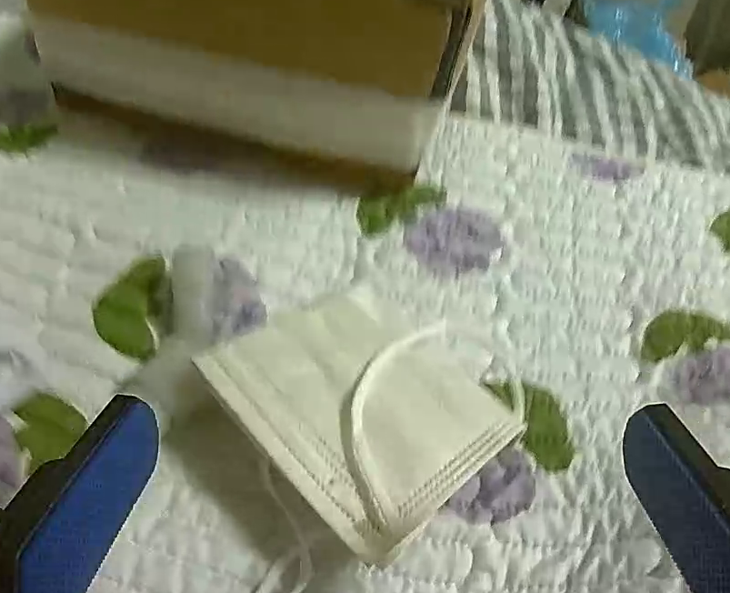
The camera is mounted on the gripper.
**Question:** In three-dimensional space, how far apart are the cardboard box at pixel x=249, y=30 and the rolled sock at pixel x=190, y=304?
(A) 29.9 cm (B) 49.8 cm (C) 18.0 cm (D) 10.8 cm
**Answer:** (D)

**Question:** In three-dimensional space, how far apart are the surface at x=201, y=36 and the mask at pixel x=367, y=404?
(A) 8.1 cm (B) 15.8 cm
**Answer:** (B)

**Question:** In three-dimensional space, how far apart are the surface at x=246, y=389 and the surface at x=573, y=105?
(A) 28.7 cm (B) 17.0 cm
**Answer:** (A)

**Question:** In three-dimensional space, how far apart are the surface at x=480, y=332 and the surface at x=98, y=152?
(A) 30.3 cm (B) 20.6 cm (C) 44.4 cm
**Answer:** (B)

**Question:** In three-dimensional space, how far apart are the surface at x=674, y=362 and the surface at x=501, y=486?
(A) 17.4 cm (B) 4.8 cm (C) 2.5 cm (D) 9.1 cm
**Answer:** (D)

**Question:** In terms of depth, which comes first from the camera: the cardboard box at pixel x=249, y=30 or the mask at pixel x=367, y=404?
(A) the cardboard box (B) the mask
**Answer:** (B)

